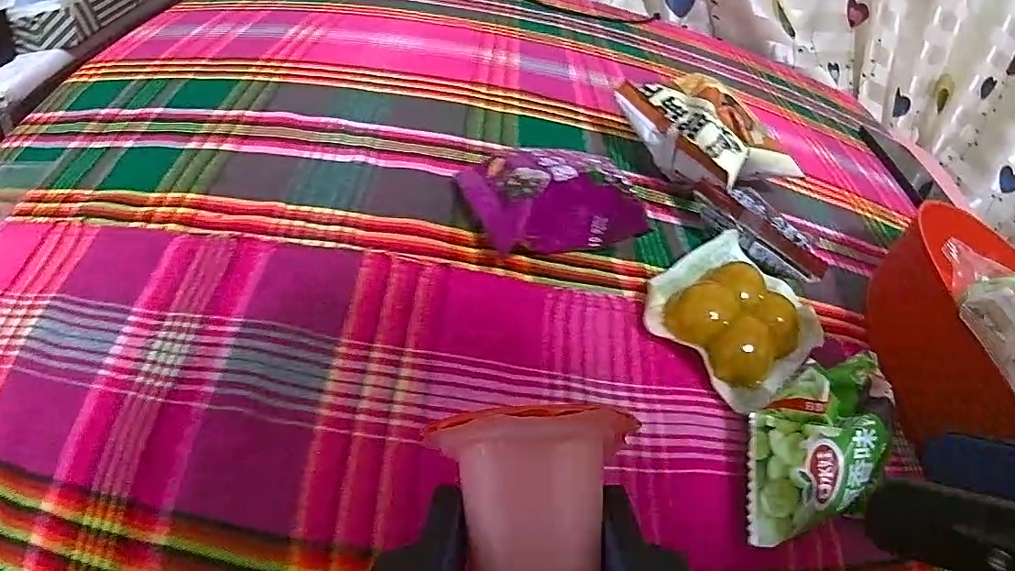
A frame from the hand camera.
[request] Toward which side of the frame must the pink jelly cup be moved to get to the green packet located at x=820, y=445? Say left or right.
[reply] Right.
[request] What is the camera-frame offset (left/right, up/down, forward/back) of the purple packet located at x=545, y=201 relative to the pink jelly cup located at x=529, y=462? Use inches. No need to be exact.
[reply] Right 0 inches, up 3 inches, forward 4 inches.
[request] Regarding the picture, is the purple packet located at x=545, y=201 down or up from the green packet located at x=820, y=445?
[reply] Up.
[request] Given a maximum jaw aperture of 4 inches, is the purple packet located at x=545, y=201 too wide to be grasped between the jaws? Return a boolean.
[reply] False
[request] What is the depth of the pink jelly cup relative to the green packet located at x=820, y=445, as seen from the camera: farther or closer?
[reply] Closer.
